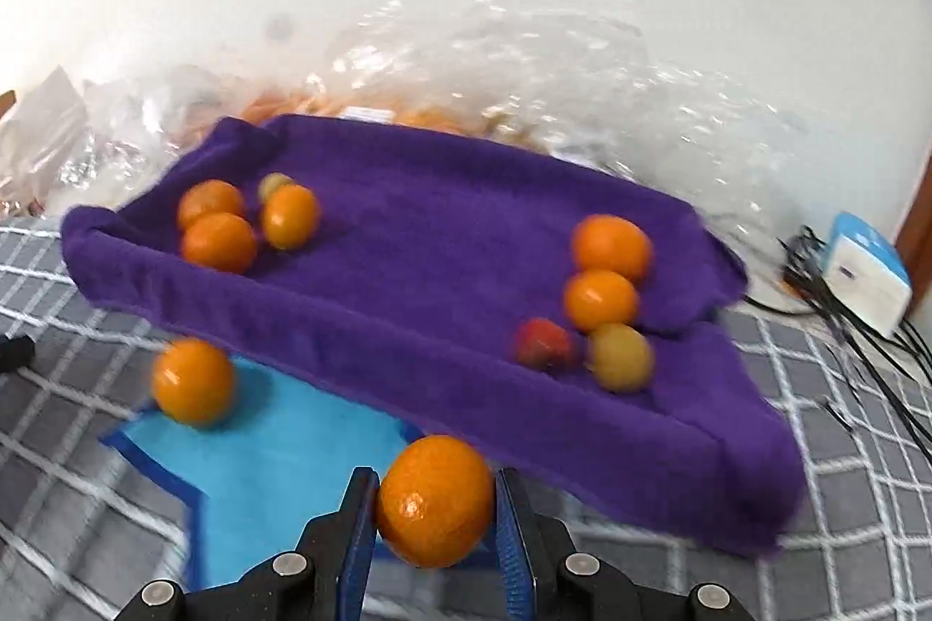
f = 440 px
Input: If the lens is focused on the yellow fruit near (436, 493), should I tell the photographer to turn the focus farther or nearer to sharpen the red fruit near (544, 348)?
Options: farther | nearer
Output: farther
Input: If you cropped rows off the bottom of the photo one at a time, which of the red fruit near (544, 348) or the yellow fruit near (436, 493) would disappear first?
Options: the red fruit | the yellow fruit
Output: the yellow fruit
